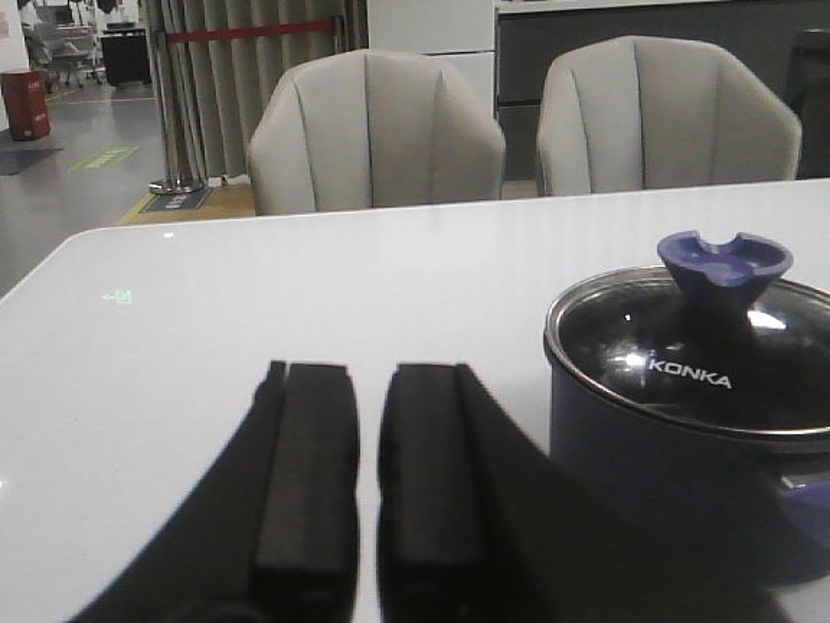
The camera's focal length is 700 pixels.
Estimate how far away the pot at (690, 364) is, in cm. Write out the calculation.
True span ≈ 15.3 cm
Opposite edges: (687, 232), (687, 547)
Span in pixels = 547 - 232 = 315 px
Distance = focal length × true span / span in pixels = 700 × 15.3 / 315 = 34.0 cm
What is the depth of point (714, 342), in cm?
33.6
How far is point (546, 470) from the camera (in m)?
0.085
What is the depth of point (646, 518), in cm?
32.8
